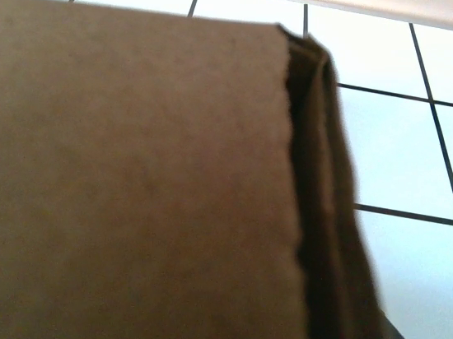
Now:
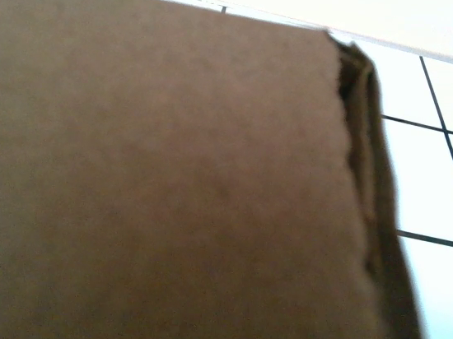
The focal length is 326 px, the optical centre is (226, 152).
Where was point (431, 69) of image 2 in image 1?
[422, 37]
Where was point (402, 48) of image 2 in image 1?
[391, 15]
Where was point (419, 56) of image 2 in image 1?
[409, 23]
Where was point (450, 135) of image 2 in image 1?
[436, 105]
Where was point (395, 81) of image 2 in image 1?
[380, 52]
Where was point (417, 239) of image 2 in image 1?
[391, 215]
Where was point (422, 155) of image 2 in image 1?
[403, 128]
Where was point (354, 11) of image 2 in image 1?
out of view
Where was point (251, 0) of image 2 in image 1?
out of view
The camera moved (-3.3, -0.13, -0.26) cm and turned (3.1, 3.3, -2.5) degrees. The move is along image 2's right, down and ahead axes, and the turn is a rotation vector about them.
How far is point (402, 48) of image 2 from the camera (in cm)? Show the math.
In image 1: (391, 15)
Lens distortion: small
Corrected for the turn = (391, 15) rotated by (-3.1, -3.3, 2.5) degrees = (370, 45)
Parallax in x = 370 - 402 = -32 px
Pixels from centre = 370 - 226 = 144 px
Depth = (focal length · move right - pixels from centre · move ahead) / parallax = (326 · (-3.3) - 144 · (-0.26)) / (-32) = (-1075.8 - (-37.44)) / (-32) = -1038.36 / (-32) = 32.4 cm
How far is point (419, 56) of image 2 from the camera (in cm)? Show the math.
In image 1: (409, 23)
Lens distortion: small
Corrected for the turn = (409, 23) rotated by (-3.1, -3.3, 2.5) degrees = (387, 54)
Parallax in x = 387 - 419 = -32 px
Pixels from centre = 387 - 226 = 161 px
Depth = (focal length · move right - pixels from centre · move ahead) / parallax = (326 · (-3.3) - 161 · (-0.26)) / (-32) = (-1075.8 - (-41.86)) / (-32) = -1033.94 / (-32) = 32.3 cm
